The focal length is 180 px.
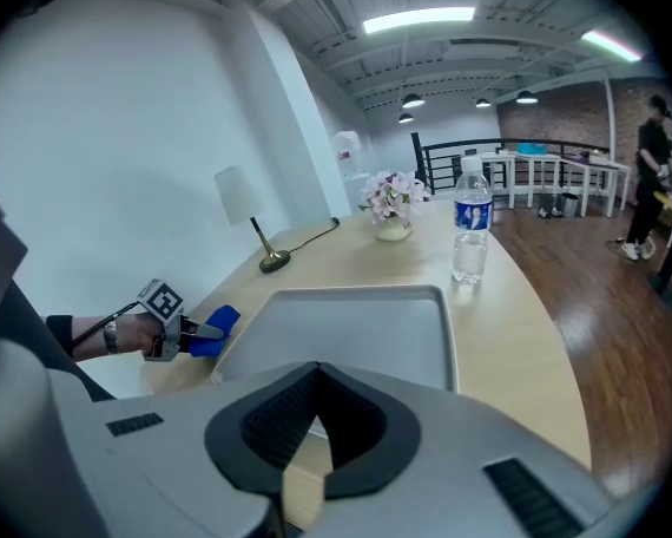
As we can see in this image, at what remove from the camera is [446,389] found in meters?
0.172

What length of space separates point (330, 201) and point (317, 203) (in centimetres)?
10.9

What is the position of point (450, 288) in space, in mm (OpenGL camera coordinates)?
(231, -37, -326)

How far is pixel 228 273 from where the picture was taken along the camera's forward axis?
0.764 metres

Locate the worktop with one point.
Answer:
[519, 325]

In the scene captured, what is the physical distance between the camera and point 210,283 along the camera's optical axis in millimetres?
671

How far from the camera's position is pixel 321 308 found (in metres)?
0.368

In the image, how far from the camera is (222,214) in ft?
2.475

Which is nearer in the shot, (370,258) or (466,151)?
(370,258)

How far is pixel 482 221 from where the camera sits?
24.3cm

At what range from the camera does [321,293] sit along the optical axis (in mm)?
397

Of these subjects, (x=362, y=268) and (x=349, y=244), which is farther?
(x=349, y=244)

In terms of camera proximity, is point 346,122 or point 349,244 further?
point 346,122

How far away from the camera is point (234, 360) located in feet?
0.988

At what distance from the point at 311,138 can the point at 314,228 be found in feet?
2.512

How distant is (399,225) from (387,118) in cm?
629.0

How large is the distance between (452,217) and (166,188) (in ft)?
3.611

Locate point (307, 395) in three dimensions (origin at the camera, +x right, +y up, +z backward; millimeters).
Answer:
(-15, -69, -83)

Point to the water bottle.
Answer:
(469, 240)
